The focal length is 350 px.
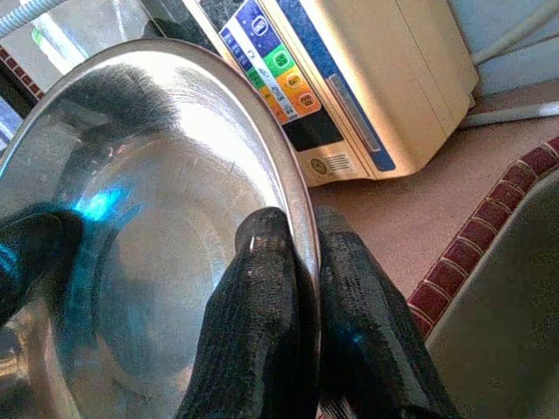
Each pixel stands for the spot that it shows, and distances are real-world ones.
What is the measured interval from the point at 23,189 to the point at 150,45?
9.6 centimetres

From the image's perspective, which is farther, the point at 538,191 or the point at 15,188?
the point at 538,191

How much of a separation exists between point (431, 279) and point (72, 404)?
191mm

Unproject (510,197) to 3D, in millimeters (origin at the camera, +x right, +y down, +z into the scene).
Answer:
(153, -4, 228)

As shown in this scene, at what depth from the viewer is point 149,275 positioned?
142mm

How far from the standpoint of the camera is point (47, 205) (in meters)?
0.16

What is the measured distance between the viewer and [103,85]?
0.447 ft

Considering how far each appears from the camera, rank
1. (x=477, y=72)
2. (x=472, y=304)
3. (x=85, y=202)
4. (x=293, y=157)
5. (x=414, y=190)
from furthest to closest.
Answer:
1. (x=477, y=72)
2. (x=414, y=190)
3. (x=472, y=304)
4. (x=85, y=202)
5. (x=293, y=157)

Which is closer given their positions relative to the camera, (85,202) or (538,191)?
(85,202)

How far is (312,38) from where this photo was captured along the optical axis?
24.4 centimetres

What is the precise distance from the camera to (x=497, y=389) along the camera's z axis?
0.687 feet

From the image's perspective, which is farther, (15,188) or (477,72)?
(477,72)

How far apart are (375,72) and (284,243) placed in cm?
21.2

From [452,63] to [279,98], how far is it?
15.0cm

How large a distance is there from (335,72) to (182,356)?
0.21 meters

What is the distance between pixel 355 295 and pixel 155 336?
0.326ft

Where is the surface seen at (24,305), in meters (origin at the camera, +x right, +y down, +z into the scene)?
(-0.112, 0.045, 0.152)

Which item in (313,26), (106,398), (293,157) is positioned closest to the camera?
(293,157)

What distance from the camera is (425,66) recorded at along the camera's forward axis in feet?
0.89

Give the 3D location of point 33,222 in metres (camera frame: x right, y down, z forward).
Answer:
(-0.108, 0.008, 0.152)

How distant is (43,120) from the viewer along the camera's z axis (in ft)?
0.48

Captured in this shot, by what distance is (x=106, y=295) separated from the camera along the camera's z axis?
0.15 meters

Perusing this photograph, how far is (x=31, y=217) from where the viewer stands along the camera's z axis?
15.4 centimetres
